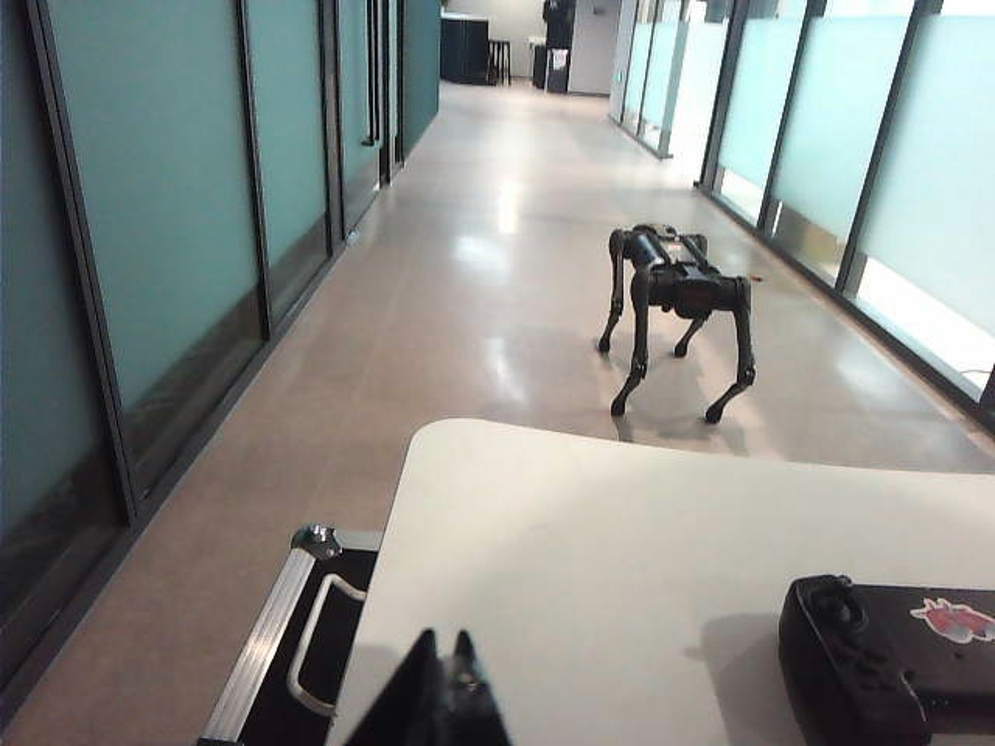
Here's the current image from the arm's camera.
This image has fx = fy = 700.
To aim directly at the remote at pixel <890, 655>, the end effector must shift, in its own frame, down.
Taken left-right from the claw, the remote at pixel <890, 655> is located 20.3 centimetres to the right.
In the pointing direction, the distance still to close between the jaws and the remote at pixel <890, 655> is 18.7 centimetres.
